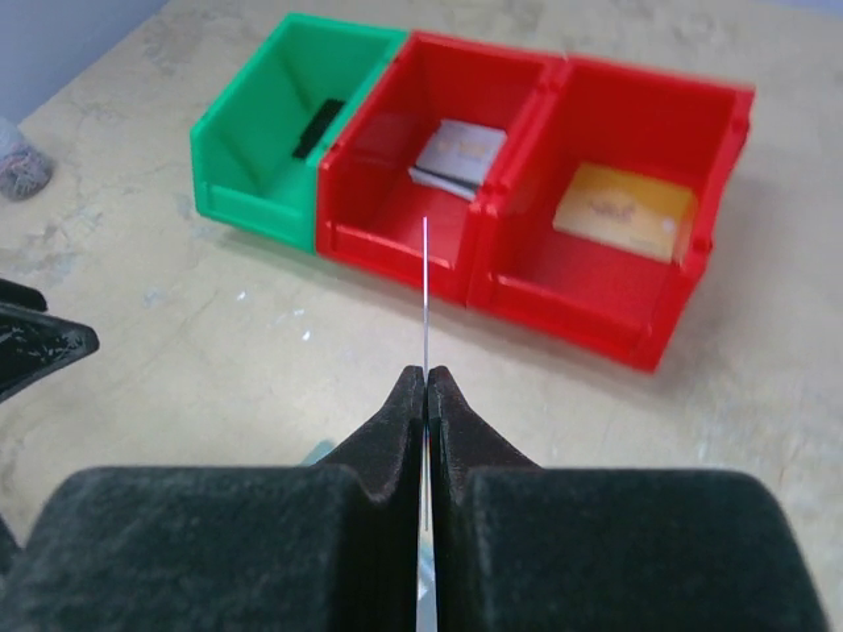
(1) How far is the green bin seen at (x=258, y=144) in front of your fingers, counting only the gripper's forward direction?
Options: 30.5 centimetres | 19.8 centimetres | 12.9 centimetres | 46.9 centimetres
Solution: 30.5 centimetres
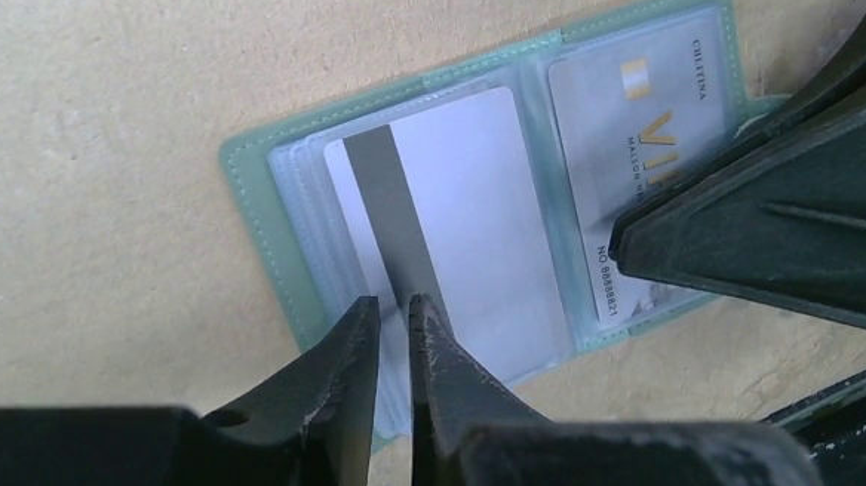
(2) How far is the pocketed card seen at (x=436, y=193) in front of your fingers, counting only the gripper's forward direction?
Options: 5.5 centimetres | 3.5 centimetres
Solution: 3.5 centimetres
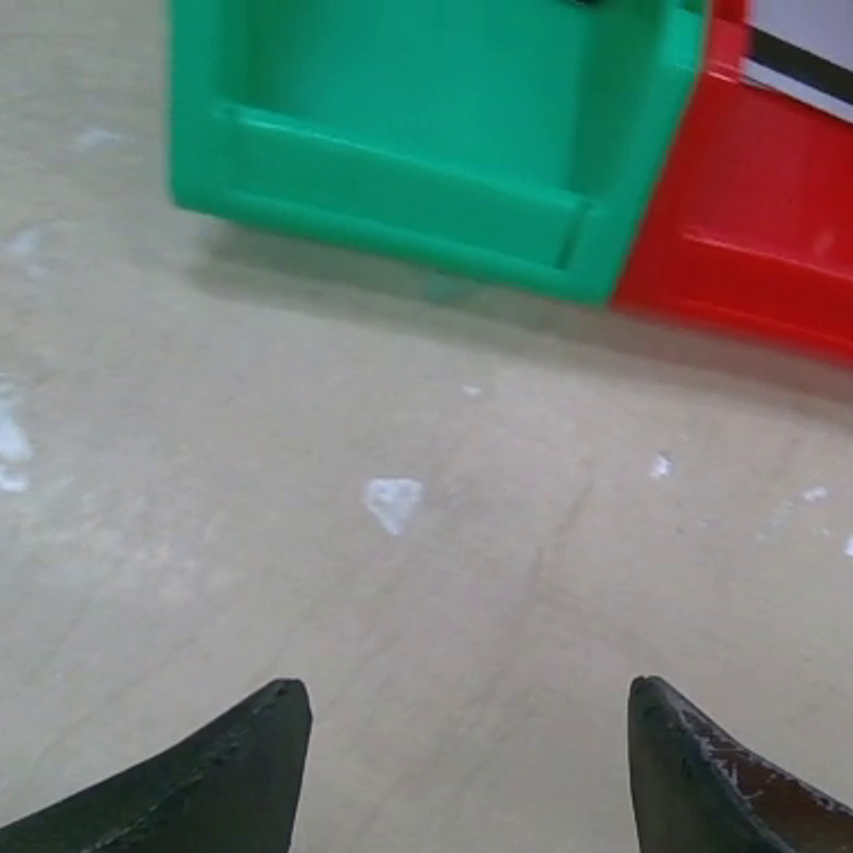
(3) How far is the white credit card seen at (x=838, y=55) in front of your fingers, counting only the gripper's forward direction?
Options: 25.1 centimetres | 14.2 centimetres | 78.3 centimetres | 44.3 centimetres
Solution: 25.1 centimetres
